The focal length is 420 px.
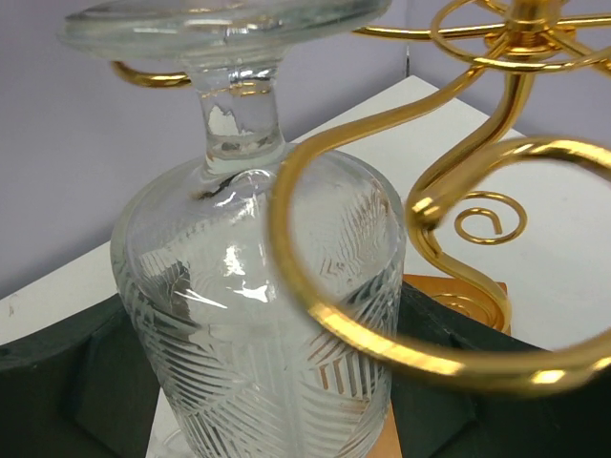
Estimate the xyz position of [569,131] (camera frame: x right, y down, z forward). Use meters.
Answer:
(0.313, -0.117, 0.506)

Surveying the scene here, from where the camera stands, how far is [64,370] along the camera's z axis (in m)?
0.07

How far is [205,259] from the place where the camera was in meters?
0.09

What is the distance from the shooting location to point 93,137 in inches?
18.80

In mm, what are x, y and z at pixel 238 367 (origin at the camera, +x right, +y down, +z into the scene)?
(-15, 31, 92)

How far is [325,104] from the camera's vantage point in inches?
25.27

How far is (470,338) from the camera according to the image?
8.7 cm

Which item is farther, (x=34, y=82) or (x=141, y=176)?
(x=141, y=176)

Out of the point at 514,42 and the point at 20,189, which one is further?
the point at 20,189

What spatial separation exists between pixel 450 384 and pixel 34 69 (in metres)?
0.48

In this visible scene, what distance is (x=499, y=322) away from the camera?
38.1 cm

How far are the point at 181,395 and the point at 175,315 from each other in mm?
27

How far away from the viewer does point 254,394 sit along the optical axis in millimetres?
97

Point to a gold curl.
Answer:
(140, 75)

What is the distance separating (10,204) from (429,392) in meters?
0.53

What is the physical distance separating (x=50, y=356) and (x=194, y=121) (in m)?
0.50

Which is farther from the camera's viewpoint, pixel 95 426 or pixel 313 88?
pixel 313 88

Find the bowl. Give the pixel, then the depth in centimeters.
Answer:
(254, 315), 8.5 centimeters

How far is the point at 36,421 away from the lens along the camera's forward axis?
0.06m
